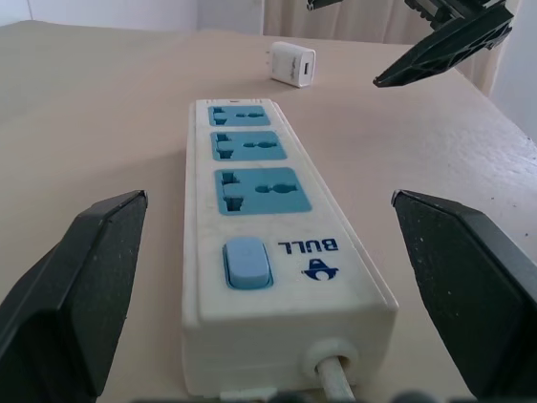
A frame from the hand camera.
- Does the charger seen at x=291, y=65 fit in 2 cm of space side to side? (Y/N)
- N
